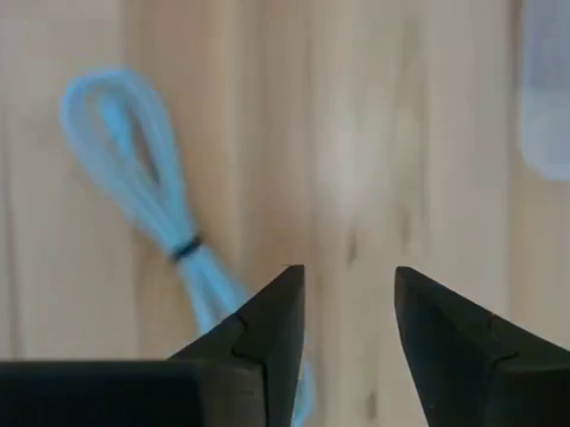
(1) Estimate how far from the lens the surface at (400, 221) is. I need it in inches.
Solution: roughly 6.9 in
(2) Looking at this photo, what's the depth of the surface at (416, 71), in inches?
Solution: roughly 6.8 in
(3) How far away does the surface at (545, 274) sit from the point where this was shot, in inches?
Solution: roughly 7.4 in
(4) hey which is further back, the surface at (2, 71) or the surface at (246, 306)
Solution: the surface at (2, 71)
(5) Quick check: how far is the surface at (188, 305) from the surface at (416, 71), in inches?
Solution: roughly 5.7 in
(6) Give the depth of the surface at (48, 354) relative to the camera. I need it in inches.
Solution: roughly 6.4 in
